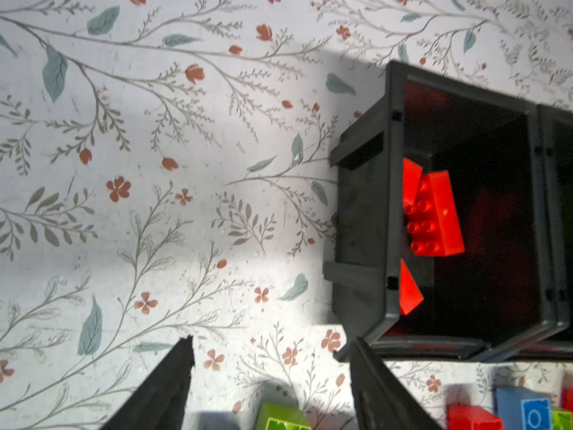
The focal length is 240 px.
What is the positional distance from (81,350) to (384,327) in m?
0.190

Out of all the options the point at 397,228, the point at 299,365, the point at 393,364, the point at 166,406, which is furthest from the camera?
the point at 393,364

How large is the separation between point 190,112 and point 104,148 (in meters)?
0.068

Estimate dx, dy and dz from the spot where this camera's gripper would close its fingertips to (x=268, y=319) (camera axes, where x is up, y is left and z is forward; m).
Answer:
(-0.026, 0.007, 0.092)

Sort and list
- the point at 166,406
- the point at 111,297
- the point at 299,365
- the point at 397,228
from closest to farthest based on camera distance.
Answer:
the point at 166,406, the point at 397,228, the point at 111,297, the point at 299,365

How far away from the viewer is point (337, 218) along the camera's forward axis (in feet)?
0.690

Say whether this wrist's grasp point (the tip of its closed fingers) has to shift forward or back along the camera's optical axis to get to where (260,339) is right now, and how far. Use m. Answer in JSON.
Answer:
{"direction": "forward", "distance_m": 0.088}

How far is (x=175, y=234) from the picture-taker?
0.174 metres

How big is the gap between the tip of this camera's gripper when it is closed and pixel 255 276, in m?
0.095

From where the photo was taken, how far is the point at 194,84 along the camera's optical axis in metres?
0.191

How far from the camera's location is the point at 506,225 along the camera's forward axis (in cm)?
18.5

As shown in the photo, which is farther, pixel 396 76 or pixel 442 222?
pixel 442 222

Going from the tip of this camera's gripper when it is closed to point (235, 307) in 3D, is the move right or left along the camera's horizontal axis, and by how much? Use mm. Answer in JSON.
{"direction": "left", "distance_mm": 32}

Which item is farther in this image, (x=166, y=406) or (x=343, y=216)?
(x=343, y=216)

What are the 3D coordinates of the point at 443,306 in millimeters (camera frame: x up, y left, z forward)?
(-75, -136, 223)

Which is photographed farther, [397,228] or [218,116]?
[218,116]

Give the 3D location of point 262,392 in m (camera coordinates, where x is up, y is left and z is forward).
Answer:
(-0.124, 0.019, 0.179)

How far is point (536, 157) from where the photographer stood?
0.177m

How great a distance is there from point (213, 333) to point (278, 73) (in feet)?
0.681

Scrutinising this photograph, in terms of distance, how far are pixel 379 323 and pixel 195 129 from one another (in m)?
0.179

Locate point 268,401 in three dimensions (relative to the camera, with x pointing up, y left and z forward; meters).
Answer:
(-0.130, 0.014, 0.180)

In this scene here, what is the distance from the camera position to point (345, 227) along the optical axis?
19.6cm

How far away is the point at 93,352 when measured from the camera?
151 mm

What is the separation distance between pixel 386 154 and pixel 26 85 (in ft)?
0.807

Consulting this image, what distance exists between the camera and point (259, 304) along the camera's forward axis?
186mm

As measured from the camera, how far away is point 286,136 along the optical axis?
0.688 feet

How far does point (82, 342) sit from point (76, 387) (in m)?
0.026
